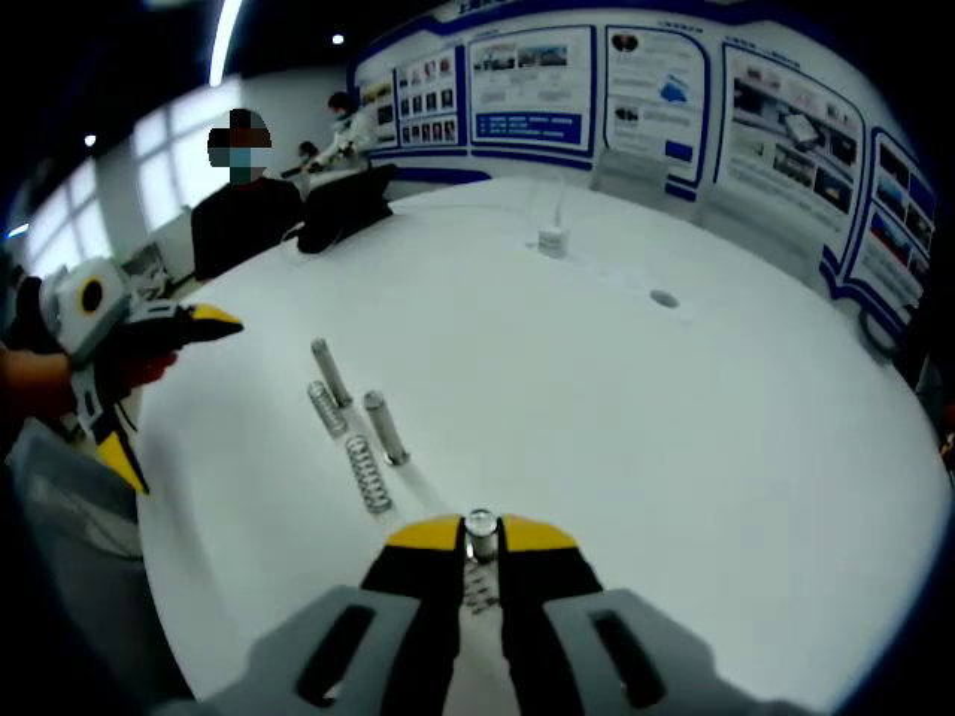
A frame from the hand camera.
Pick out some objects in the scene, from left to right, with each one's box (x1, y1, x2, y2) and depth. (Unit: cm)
- black laptop: [297, 164, 397, 254]; 48.2 cm
- metal spring: [307, 380, 349, 439]; 21.1 cm
- metal spring: [345, 436, 392, 513]; 17.0 cm
- metal spring: [463, 559, 500, 615]; 13.0 cm
- white plastic device: [537, 172, 569, 258]; 39.1 cm

